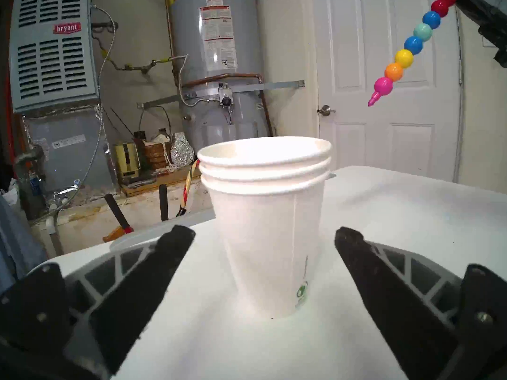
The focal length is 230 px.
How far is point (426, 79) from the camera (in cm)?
96.6
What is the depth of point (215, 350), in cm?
14.1
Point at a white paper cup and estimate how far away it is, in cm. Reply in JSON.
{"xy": [264, 184], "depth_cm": 12.1}
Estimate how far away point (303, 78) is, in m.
1.47
